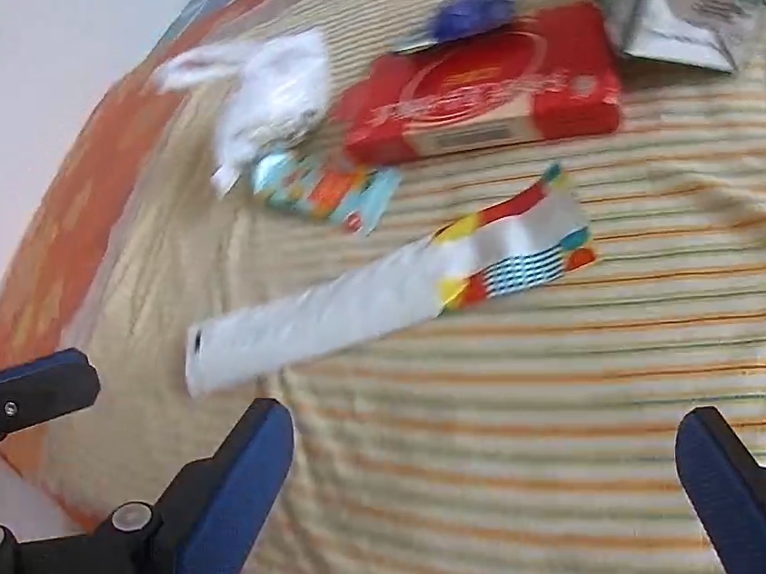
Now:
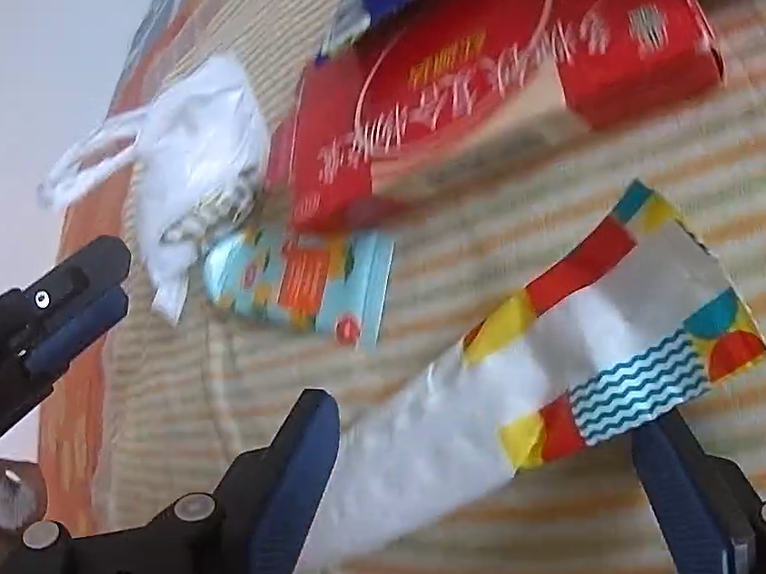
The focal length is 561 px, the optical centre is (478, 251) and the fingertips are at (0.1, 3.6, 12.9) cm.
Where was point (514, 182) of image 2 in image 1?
[487, 157]
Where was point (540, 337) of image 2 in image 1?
[478, 237]
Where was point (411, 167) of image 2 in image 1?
[430, 129]
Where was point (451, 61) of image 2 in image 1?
[474, 78]
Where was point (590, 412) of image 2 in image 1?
[494, 278]
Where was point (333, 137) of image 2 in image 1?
[387, 102]
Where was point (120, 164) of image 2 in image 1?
[223, 75]
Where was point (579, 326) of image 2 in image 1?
[502, 234]
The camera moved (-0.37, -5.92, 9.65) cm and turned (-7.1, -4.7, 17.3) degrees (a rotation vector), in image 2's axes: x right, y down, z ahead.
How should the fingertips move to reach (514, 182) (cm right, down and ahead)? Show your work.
Same point in image 1: (487, 157)
Lens distortion: small
Without the rotation = (487, 157) rotated by (7.1, 4.7, -17.3) degrees = (493, 79)
Parallax in y = 79 - 182 = -103 px
Pixels from centre = 79 - 251 = -172 px
Depth = (focal length · move down - pixels from centre · move ahead) / parallax = (561 · (-5.92) - (-172) · 9.65) / (-103) = (-3321.12 - (-1659.8)) / (-103) = -1661.32 / (-103) = 16.1 cm
Right of the camera = (x - centre x) · depth / focal length = (514 - 478) · 16.1 / 561 = 1.0 cm
Down from the camera = (y - centre y) · depth / focal length = (182 - 251) · 16.1 / 561 = -2.0 cm
From the fingertips = (right, down, depth) - fingertips = (1.0, -2.0, 16.1) - (0.1, 3.6, 12.9) = (0.9, -5.6, 3.2) cm
Would the fingertips close on that exact spot? no
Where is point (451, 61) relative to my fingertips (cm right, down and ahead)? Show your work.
Same point in image 1: (474, 78)
Lens distortion: small
Without the rotation = (474, 78) rotated by (7.1, 4.7, -17.3) degrees = (456, 2)
Parallax in y = 2 - 61 = -59 px
Pixels from centre = 2 - 251 = -249 px
Depth = (focal length · move down - pixels from centre · move ahead) / parallax = (561 · (-5.92) - (-249) · 9.65) / (-59) = (-3321.12 - (-2402.85)) / (-59) = -918.27 / (-59) = 15.6 cm
Right of the camera ≈ -0.8 cm
Down from the camera ≈ -5.5 cm
From the fingertips = (right, down, depth) - fingertips = (-0.8, -5.5, 15.6) - (0.1, 3.6, 12.9) = (-0.9, -9.1, 2.7) cm
Would the fingertips close on that exact spot? no
